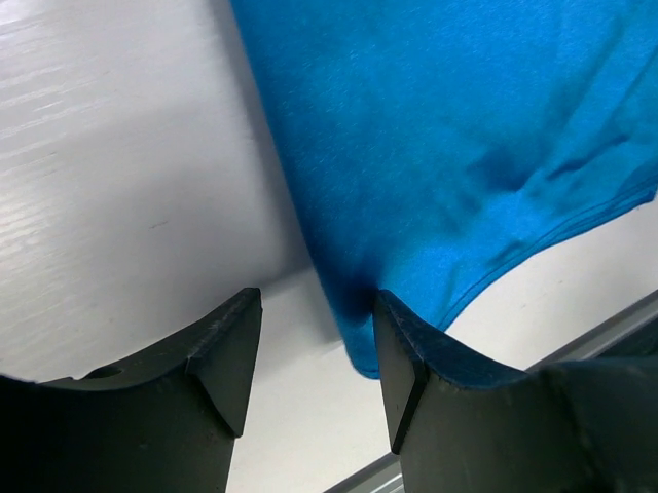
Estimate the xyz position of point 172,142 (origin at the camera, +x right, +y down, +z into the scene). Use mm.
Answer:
(-45, -31, 113)

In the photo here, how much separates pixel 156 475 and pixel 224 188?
0.084 meters

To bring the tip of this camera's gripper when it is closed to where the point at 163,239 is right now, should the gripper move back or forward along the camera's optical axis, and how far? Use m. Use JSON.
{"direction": "back", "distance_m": 0.024}

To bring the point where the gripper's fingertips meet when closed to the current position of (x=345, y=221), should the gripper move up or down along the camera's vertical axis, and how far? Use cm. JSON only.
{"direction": "up", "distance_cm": 2.8}

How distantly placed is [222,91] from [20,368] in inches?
4.23

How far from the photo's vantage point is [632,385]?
3.3cm

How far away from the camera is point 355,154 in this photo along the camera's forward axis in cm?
13.9

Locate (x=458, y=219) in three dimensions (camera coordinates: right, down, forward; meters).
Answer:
(0.055, -0.014, 0.176)

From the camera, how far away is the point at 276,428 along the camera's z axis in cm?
19.4

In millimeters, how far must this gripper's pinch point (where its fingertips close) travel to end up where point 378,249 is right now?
33

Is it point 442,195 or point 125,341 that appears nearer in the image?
point 125,341

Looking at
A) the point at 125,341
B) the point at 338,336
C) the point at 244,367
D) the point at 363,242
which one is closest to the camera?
the point at 244,367

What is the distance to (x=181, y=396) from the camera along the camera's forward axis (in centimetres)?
6.6

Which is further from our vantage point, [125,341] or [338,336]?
[338,336]

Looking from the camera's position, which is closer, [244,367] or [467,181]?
[244,367]

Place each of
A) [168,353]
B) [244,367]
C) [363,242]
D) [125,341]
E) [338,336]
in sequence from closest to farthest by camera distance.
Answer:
1. [168,353]
2. [244,367]
3. [125,341]
4. [363,242]
5. [338,336]

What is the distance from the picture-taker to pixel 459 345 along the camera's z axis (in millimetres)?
91

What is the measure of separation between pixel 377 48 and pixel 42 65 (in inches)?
3.53

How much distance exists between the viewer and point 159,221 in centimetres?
12.2

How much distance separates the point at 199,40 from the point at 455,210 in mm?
118

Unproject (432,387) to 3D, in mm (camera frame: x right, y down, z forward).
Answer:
(15, 20, 59)

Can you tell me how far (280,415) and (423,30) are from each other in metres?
0.170

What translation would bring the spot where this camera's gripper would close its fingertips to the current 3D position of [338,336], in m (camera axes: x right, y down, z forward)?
(0.009, 0.022, 0.034)

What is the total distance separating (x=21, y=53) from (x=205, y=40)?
0.134 ft

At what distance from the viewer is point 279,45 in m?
0.111

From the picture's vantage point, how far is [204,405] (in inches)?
3.13

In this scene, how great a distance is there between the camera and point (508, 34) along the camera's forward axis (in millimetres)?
143
